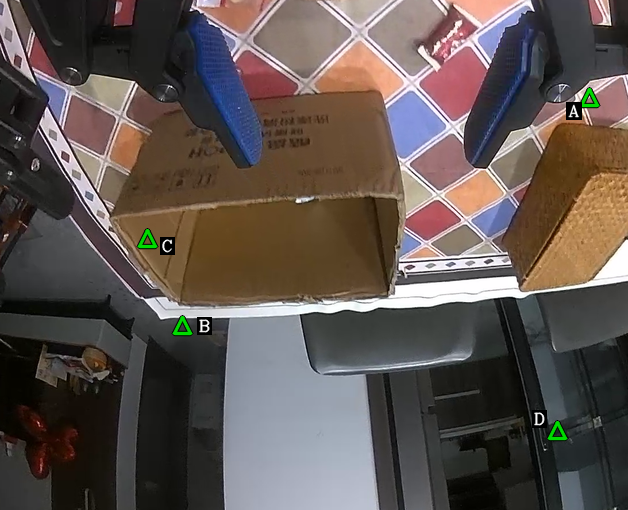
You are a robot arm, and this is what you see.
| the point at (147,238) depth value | 31.4 cm. |
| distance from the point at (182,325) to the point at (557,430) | 251.4 cm. |
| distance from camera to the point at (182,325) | 253.8 cm. |
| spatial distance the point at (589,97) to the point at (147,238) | 51.0 cm. |
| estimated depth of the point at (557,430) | 118.9 cm. |
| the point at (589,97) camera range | 29.1 cm. |
